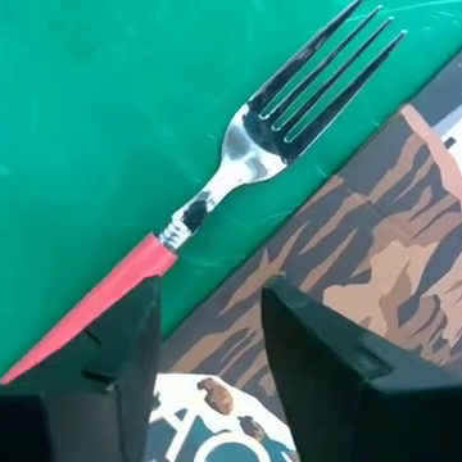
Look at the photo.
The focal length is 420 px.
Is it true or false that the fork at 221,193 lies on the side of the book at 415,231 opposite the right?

True.

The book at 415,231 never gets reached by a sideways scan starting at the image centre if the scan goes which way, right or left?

Left.

